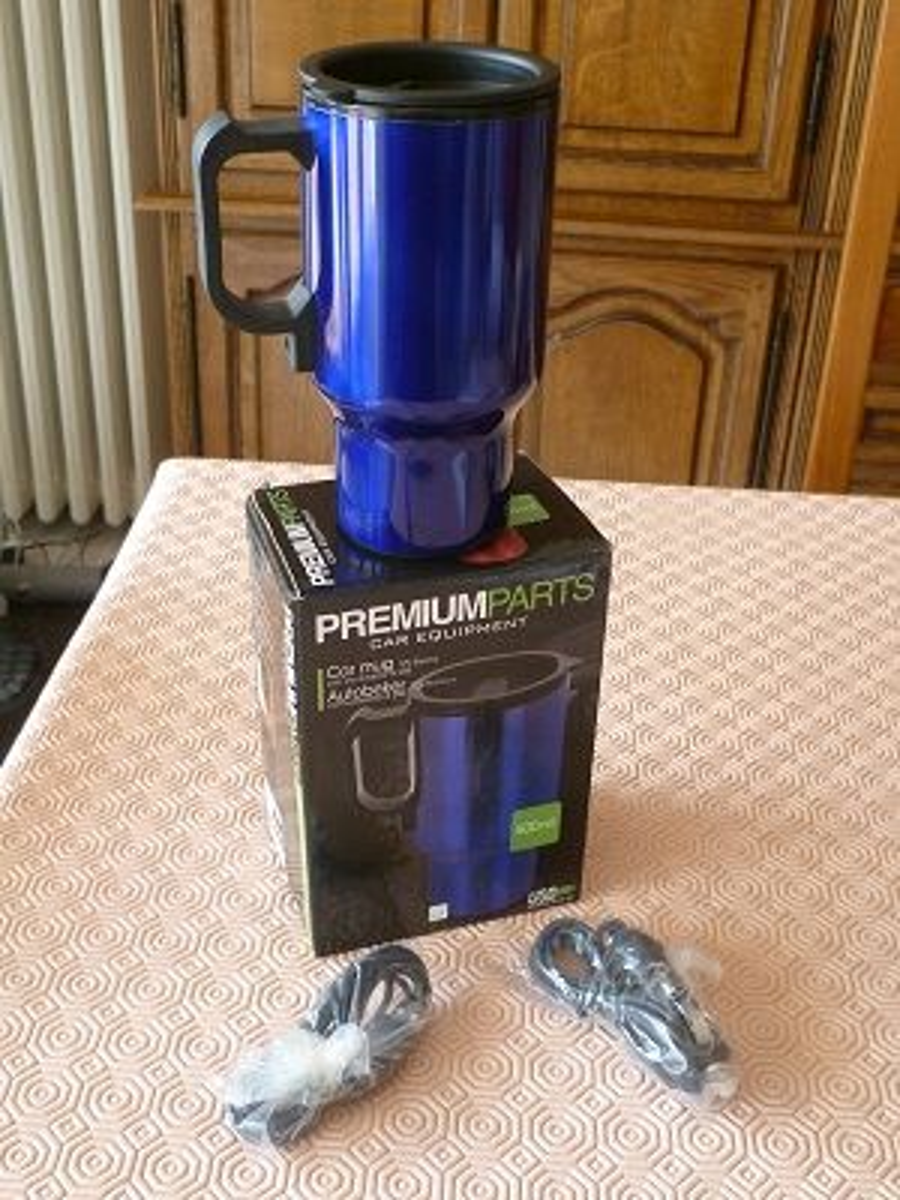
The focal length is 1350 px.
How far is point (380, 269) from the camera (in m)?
0.44
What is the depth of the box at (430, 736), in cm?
57.8
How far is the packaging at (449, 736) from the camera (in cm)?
57.8
